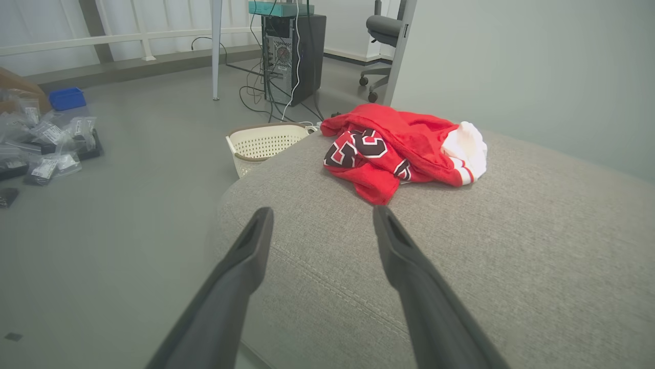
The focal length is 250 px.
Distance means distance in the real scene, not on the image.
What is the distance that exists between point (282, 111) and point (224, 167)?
23.84 inches

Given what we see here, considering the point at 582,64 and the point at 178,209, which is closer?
the point at 582,64

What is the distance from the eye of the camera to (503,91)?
0.674 meters

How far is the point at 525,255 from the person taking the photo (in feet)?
0.755

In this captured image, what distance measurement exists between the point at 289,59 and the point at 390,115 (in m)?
1.120

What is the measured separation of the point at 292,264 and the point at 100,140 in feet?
4.141

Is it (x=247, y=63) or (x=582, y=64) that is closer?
(x=582, y=64)

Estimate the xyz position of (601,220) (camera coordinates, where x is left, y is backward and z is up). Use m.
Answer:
(-0.311, -0.268, -0.027)

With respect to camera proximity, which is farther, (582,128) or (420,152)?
(582,128)

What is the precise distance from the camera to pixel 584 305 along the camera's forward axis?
196 mm

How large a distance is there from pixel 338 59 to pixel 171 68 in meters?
1.649

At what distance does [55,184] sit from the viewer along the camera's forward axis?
0.800 metres

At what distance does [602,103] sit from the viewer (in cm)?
57.1

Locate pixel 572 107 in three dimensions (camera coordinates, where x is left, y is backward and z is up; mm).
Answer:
(-628, -608, 227)

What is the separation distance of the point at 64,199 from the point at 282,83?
3.510 ft

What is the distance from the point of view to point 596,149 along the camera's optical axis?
2.035 feet

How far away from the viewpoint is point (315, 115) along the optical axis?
1474mm

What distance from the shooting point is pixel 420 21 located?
2.285 ft

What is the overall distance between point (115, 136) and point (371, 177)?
50.82 inches

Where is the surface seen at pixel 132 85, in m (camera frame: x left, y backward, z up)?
(1.224, -1.518, 0.695)

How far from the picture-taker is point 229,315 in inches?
2.57

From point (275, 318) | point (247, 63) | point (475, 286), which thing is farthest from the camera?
point (247, 63)

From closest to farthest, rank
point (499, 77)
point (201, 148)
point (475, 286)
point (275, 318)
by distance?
1. point (475, 286)
2. point (275, 318)
3. point (499, 77)
4. point (201, 148)
